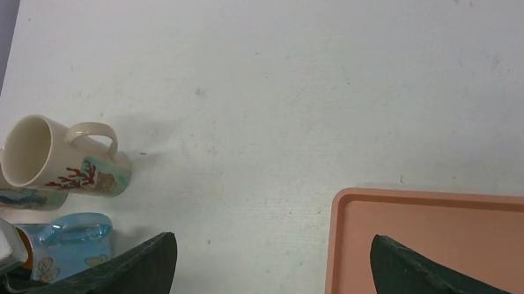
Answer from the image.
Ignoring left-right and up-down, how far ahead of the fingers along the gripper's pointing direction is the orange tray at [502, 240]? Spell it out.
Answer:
Ten centimetres.
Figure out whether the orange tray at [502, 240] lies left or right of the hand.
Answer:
Right.
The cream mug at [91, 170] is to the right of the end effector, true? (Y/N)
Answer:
N.
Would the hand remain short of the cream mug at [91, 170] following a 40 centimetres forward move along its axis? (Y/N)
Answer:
N.
